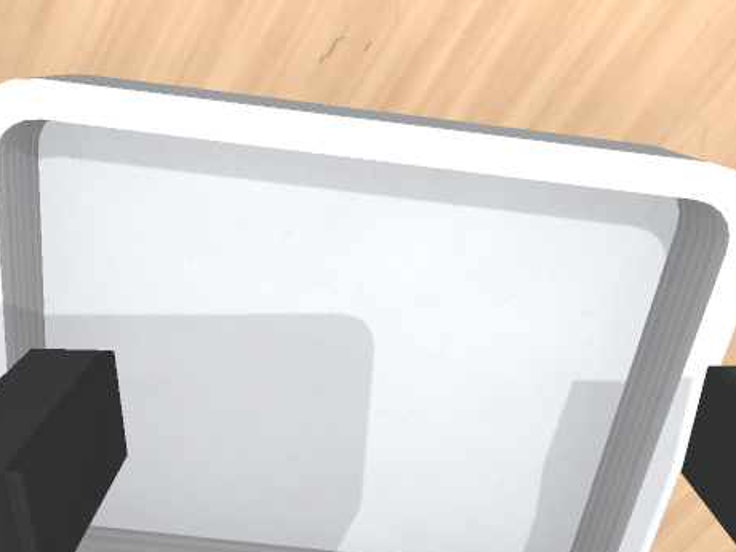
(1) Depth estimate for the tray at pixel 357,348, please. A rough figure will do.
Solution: roughly 14 cm
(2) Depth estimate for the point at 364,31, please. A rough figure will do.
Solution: roughly 12 cm
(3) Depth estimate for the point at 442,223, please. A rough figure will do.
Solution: roughly 13 cm
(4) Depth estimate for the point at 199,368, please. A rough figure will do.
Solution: roughly 14 cm
